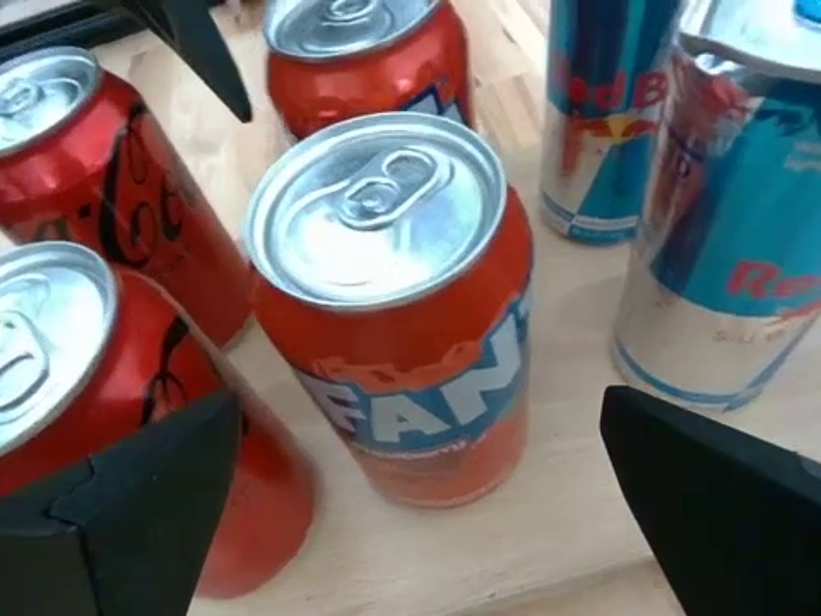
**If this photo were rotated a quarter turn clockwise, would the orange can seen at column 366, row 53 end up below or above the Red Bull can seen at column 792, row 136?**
above

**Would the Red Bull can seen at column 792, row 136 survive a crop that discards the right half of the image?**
no

